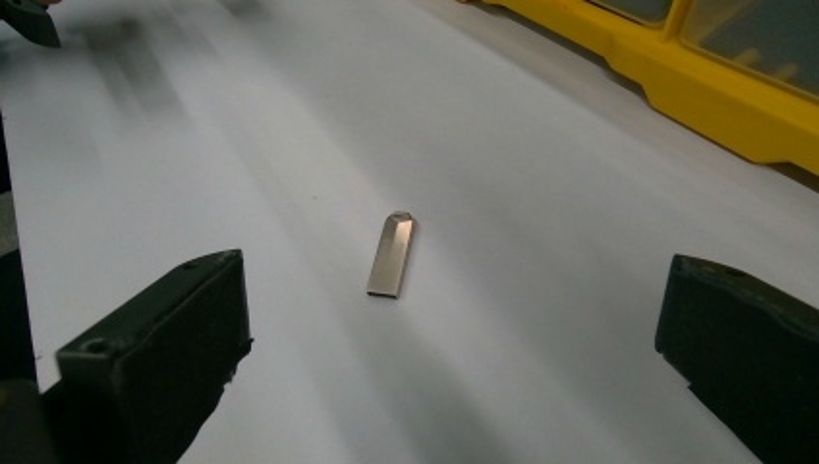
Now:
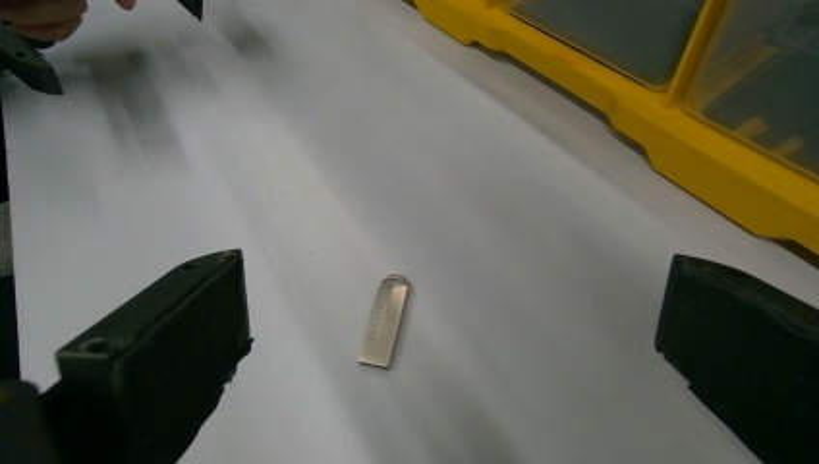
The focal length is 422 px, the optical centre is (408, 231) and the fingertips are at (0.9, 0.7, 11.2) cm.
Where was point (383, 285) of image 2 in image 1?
[388, 221]
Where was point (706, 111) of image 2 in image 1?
[702, 42]
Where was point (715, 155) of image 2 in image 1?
[713, 84]
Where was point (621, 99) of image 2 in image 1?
[618, 37]
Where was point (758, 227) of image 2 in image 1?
[755, 153]
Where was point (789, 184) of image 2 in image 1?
[787, 106]
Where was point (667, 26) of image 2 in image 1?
out of view
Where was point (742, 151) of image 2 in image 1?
[740, 78]
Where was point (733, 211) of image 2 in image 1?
[731, 141]
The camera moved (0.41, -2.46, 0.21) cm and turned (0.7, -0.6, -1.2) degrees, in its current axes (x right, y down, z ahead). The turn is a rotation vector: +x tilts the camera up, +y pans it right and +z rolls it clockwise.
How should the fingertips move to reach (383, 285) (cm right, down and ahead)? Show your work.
Same point in image 1: (388, 221)
Lens distortion: small
Without the rotation = (388, 221) rotated by (-0.7, 0.6, 1.2) degrees = (393, 226)
Parallax in y = 226 − 285 = -59 px
Pixels from centre = 226 − 231 = -5 px
Depth = (focal length × move down − pixels from centre × move ahead) / parallax = (422 × (-2.46) − (-5) × 0.21) / (-59) = (-1038.12 − (-1.05)) / (-59) = -1037.07 / (-59) = 17.6 cm
Right of the camera = (x − centre x) × depth / focal length = (383 − 408) × 17.6 / 422 = -1.0 cm
Down from the camera = (y − centre y) × depth / focal length = (285 − 231) × 17.6 / 422 = 2.3 cm
From the fingertips = (right, down, depth) − fingertips = (-1.0, 2.3, 17.6) − (0.9, 0.7, 11.2) = (-1.9, 1.6, 6.4) cm
Is that point where the fingertips would close? no
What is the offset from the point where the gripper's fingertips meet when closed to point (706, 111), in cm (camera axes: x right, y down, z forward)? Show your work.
Same point in image 1: (702, 42)
Lens distortion: small
Without the rotation = (702, 42) rotated by (-0.7, 0.6, 1.2) degrees = (711, 53)
Parallax in y = 53 − 111 = -58 px
Pixels from centre = 53 − 231 = -178 px
Depth = (focal length × move down − pixels from centre × move ahead) / parallax = (422 × (-2.46) − (-178) × 0.21) / (-58) = (-1038.12 − (-37.38)) / (-58) = -1000.74 / (-58) = 17.3 cm
Right of the camera ≈ 12.4 cm
Down from the camera ≈ -5.0 cm
From the fingertips = (right, down, depth) − fingertips = (12.4, -5.0, 17.3) − (0.9, 0.7, 11.2) = (11.5, -5.7, 6.1) cm
Is that point where the fingertips would close? no
